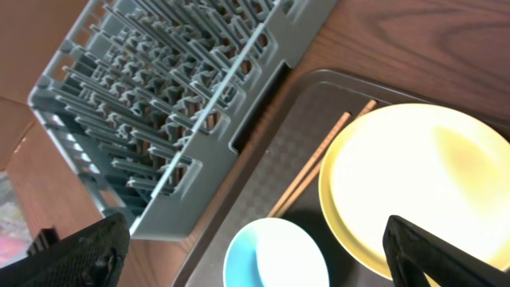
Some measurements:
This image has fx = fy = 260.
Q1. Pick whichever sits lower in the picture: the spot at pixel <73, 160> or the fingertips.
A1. the fingertips

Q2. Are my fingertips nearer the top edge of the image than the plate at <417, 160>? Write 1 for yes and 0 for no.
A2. 0

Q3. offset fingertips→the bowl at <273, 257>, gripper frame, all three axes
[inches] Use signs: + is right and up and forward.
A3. 1.0, -7.5, 6.3

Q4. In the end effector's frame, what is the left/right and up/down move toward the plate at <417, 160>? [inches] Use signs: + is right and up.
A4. 7.1, -2.5

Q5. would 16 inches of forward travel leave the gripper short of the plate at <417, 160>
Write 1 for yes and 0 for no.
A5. 0

